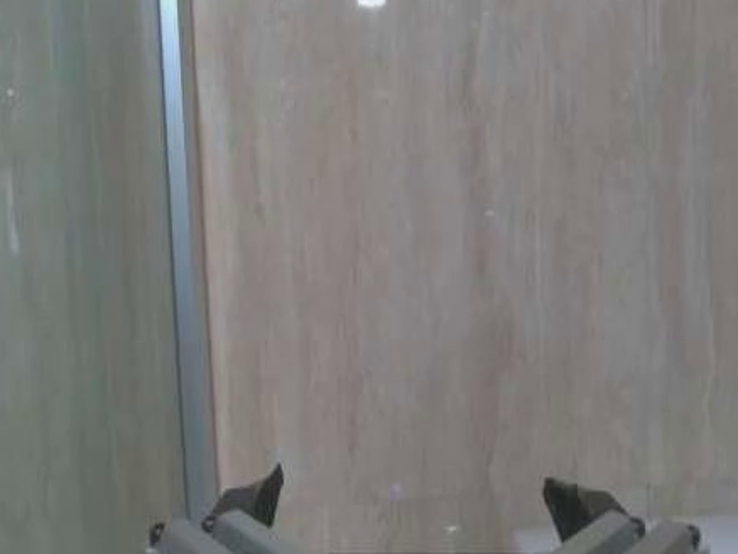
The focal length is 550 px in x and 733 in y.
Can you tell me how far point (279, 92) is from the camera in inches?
29.25

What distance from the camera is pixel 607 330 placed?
0.706 meters

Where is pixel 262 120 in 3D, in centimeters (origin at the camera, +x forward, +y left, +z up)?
(74.5, 14.1, 15.4)

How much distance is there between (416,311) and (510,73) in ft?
0.853

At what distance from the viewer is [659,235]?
2.301 feet

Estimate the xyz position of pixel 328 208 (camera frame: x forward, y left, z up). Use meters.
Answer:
(0.732, 0.053, 0.066)

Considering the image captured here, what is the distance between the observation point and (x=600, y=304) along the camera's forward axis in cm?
70.7

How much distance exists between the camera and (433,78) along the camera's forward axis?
0.720 m

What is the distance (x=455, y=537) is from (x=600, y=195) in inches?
15.26

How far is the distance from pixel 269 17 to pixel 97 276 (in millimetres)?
329

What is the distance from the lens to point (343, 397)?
0.727 meters

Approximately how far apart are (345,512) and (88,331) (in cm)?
35.8

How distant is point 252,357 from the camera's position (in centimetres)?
73.8

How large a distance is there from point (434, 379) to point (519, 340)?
0.385 feet

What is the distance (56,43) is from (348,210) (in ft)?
1.222

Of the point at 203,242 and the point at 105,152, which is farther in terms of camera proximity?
the point at 203,242

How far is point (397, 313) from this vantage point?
28.45 inches

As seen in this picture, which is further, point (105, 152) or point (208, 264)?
point (208, 264)

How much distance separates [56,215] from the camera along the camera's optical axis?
2.192ft

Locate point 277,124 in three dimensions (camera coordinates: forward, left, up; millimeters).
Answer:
(742, 120, 150)
